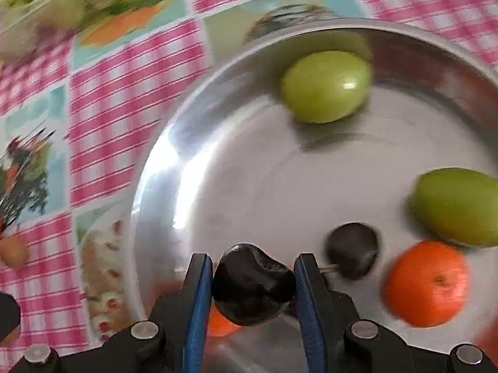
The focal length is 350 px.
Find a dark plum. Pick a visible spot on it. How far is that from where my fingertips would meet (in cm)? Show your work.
Where the fingertips would meet: at (252, 270), depth: about 12.9 cm
Dark plum: at (252, 285), depth: about 11.1 cm
Forward = object depth - fingertip depth = 11.1 - 12.9 = -1.8 cm
Right of the fingertips: about 0.0 cm
Down from the fingertips: about 0.0 cm
Total distance = sqrt(forward^2 + right^2 + down^2) = sqrt((-1.8)^2 + 0.0^2 + 0.0^2) = 1.8 cm
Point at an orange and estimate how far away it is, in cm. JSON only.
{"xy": [424, 291], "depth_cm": 13.0}
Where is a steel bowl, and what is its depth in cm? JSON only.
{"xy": [229, 171], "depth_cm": 20.6}
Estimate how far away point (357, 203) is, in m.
0.18
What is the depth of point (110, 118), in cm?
24.5
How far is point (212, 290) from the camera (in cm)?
11.8
